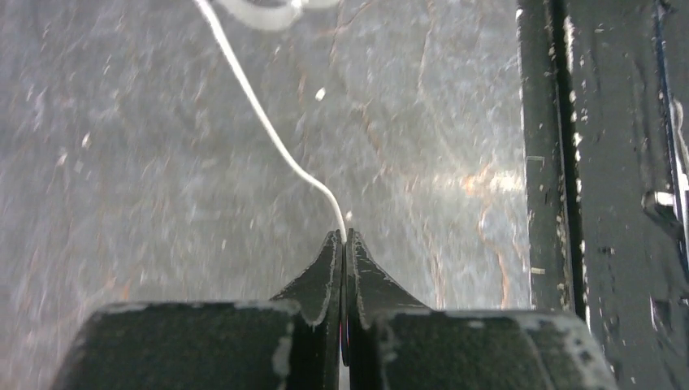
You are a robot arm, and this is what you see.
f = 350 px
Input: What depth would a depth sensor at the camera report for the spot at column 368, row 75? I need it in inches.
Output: 10.7 inches
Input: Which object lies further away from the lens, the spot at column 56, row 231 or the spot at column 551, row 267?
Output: the spot at column 56, row 231
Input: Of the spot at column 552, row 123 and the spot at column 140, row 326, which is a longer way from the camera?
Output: the spot at column 552, row 123
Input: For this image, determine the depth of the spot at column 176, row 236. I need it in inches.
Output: 10.6 inches
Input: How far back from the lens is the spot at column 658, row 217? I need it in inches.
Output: 9.0 inches
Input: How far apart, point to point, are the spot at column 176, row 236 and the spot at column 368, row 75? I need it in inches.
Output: 7.6 inches
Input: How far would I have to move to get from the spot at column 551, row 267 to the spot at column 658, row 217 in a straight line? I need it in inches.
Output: 3.0 inches
